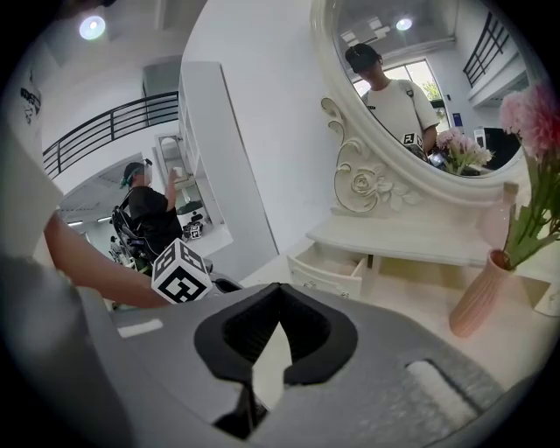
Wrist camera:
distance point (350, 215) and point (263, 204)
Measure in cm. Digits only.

54

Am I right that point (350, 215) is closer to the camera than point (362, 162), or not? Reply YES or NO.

NO

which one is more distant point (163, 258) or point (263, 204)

point (263, 204)

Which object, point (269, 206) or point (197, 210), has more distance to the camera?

point (197, 210)

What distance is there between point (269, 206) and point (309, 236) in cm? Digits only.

45

